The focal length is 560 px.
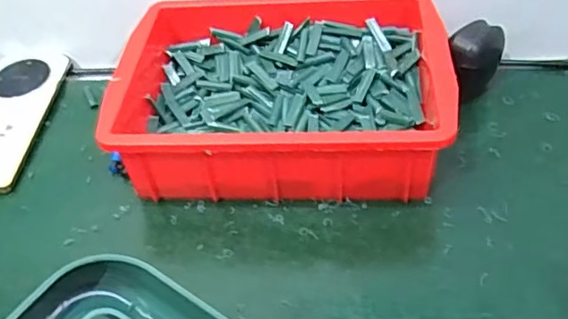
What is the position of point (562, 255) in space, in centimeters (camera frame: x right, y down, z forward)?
(18.2, 6.3, 37.5)

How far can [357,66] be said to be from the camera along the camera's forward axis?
470 millimetres

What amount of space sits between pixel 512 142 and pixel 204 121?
24.6cm

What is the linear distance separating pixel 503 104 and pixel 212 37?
25.9cm

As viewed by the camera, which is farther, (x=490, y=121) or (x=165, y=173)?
(x=490, y=121)

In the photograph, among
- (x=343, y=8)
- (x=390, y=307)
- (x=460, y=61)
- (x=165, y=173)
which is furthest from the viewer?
(x=343, y=8)

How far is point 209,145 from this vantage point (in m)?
0.378

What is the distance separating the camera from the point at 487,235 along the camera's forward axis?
38.9 centimetres

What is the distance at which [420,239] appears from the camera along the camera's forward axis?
1.280 ft

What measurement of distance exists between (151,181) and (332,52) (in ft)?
0.614

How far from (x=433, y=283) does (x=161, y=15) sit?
319 mm

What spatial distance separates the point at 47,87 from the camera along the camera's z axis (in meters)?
0.524

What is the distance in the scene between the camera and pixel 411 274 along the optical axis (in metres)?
0.373

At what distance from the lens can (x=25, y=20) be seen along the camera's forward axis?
0.534 metres

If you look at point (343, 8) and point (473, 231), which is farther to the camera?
point (343, 8)

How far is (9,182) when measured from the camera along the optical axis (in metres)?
0.459

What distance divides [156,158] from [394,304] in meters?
0.187

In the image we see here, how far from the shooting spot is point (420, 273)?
1.223 ft

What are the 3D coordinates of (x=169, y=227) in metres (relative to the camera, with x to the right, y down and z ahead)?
(-0.085, 0.050, 0.417)

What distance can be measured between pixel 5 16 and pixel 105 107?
0.210 meters

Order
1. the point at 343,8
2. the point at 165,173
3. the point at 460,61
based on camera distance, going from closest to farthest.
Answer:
1. the point at 165,173
2. the point at 460,61
3. the point at 343,8

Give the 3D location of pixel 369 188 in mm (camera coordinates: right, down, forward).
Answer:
(62, 21, 409)

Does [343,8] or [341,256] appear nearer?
[341,256]
